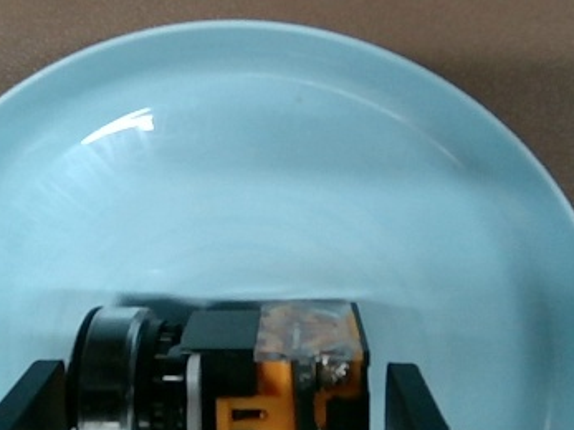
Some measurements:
distance camera point column 326, row 166
Estimated at 160 mm.
Camera-to-blue plate near column 227, row 157 range?
Estimated at 160 mm.
Order point column 518, row 407 and point column 68, row 71 by distance to the camera: which is closest?
It looks like point column 68, row 71 is nearer.
Could you estimate how far point column 323, row 131 is from the camera?
Looks like 158 mm.
What's the camera depth reading for point column 205, row 164?
Somewhere near 160 mm.
What is the true 3D distance from point column 323, row 131 to the blue plate near column 227, row 157?
It's about 25 mm.
